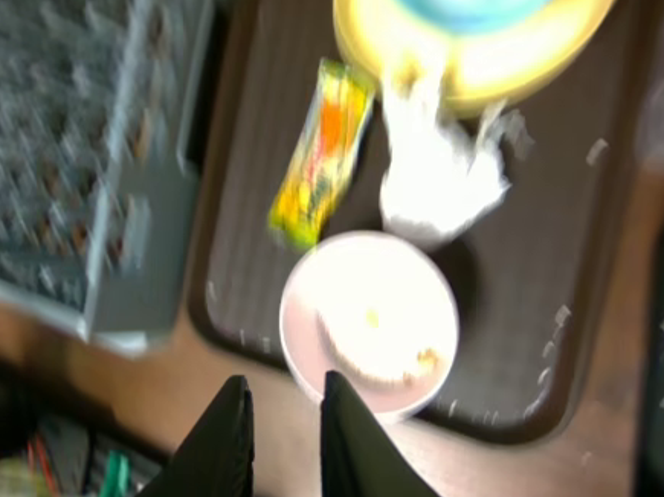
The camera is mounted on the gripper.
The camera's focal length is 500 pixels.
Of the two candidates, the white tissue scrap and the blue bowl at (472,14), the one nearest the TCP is the white tissue scrap.
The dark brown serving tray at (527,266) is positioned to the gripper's right.
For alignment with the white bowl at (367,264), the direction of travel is right.
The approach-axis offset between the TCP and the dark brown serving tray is twenty-one centimetres.
